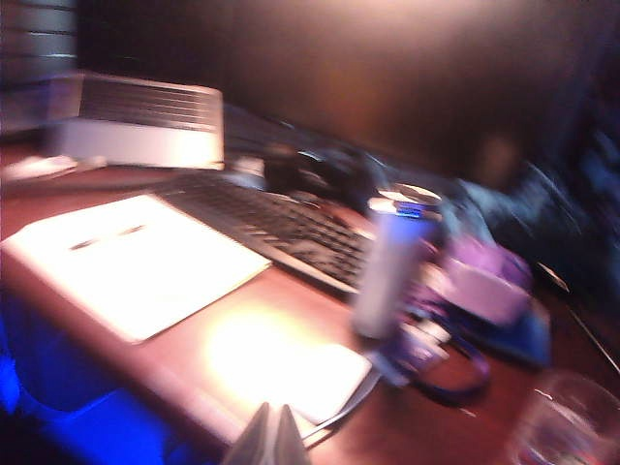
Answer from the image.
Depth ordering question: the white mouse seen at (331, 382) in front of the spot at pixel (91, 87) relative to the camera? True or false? true
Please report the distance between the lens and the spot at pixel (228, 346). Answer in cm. 51.5 centimeters
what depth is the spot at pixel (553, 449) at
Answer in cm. 40.0 centimeters
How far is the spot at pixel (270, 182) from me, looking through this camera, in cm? 86.9 centimeters
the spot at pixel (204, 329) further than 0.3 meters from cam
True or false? true
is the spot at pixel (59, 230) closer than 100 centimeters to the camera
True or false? true
